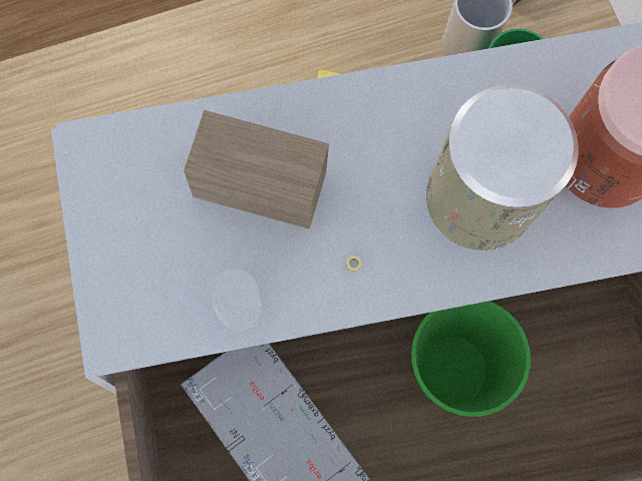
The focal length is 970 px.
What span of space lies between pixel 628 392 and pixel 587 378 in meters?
0.03

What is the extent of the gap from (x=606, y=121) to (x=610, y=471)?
31.4cm

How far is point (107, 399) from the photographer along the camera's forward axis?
3.879ft

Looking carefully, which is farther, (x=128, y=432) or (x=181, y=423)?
(x=181, y=423)

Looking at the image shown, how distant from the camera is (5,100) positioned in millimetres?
1276

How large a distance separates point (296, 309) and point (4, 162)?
747 millimetres

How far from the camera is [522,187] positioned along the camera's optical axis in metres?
0.54

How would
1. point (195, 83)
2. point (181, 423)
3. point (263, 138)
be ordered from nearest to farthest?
point (263, 138), point (181, 423), point (195, 83)

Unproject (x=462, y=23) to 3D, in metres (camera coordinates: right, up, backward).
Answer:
(0.176, 0.269, -1.206)

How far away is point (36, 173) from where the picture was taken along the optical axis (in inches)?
49.28

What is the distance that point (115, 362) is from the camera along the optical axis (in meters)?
0.62

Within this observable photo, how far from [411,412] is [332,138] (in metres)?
0.23

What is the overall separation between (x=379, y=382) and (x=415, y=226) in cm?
16.5

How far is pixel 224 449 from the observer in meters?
0.75

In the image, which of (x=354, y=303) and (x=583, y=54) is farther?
(x=583, y=54)

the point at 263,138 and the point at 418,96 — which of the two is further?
the point at 418,96

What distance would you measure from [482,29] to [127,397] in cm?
73.5

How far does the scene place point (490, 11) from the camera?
1.28 meters

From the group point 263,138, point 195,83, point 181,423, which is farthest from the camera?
point 195,83

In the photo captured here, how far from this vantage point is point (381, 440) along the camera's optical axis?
752 millimetres

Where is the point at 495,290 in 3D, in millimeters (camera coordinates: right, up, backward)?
(115, -33, -642)

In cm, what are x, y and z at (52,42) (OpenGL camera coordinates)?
(-47.6, 35.2, -172.9)

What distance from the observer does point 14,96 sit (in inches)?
50.29
